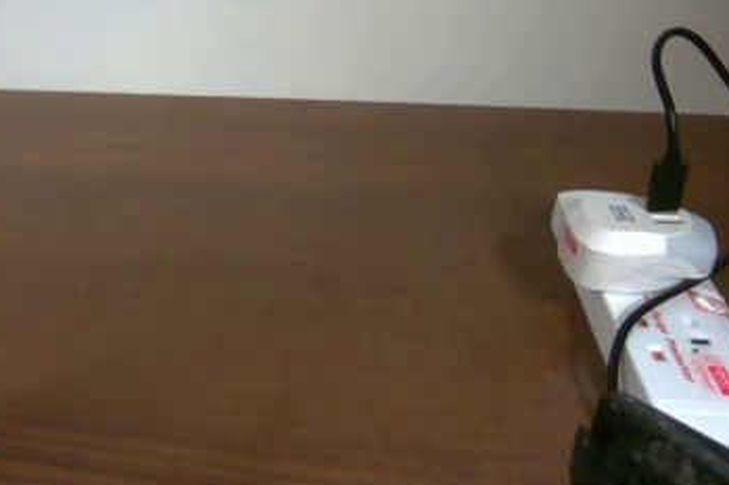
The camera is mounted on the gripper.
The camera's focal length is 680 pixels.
For the next grasp on the white plug block at (x=698, y=373), shift left or shift right?
right
Project the fingertip-to-white plug block at (x=698, y=373) vector onto the approach axis: how long is it?
16.1 centimeters
